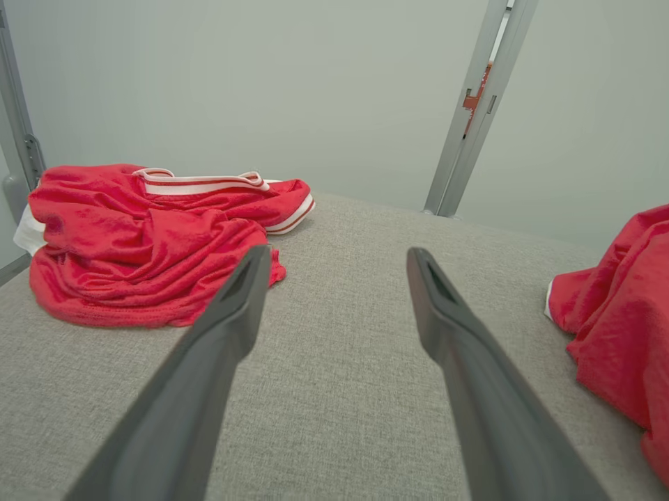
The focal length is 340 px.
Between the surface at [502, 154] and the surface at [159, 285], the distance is 69.0 centimeters.
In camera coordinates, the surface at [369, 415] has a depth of 20.7 centimeters.
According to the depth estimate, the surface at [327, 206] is 42.6 centimeters from the camera.
